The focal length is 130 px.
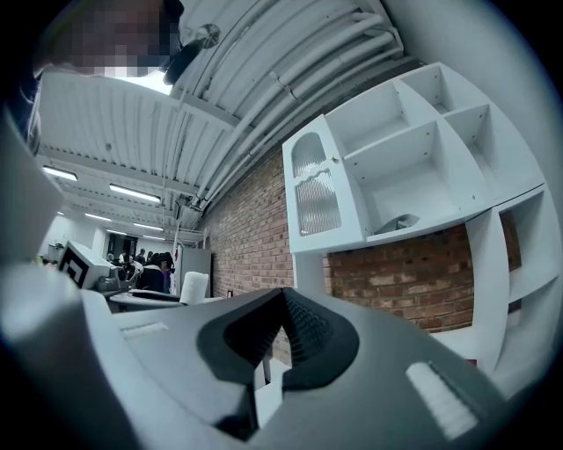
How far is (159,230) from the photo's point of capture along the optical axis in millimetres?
2930

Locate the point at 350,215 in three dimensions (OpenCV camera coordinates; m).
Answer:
(0.213, -0.021, 0.391)

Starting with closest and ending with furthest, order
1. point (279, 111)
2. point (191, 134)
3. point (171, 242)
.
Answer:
point (279, 111) < point (191, 134) < point (171, 242)

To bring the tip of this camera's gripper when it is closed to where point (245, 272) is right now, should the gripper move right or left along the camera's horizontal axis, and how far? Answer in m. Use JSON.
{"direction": "left", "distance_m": 0.394}

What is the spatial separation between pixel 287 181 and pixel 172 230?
387.6 cm

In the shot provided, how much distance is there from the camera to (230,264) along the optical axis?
5.418 ft

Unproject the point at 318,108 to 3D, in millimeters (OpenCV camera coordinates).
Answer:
(328, -1073, 1000)

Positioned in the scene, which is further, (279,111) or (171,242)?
(171,242)

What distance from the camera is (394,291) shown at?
0.459 meters

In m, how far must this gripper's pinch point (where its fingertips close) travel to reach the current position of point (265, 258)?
1.096

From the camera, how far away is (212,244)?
238.3 cm

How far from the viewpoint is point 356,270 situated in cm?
61.2

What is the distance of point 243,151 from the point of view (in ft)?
4.641

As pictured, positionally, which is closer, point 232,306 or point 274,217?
point 232,306

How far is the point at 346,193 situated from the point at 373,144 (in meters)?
0.208

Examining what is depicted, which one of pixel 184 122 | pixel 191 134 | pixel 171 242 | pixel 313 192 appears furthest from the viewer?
pixel 171 242

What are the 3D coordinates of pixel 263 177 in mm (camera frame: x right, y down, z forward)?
(-218, -503, 1421)

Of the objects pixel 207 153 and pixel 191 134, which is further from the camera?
pixel 207 153

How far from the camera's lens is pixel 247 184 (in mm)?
1676

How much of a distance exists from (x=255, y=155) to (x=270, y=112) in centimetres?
61.3

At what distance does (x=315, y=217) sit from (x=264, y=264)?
82.0cm

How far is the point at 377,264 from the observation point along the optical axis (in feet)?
1.777

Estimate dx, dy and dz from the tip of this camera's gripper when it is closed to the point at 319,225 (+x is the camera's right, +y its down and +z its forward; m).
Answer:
(0.142, -0.041, 0.373)

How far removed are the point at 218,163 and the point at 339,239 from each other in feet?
6.227

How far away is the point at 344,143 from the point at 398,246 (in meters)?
0.587

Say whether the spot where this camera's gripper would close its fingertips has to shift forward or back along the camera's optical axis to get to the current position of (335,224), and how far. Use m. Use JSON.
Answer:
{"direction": "forward", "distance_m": 0.326}

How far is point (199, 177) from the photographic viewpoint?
2177 millimetres
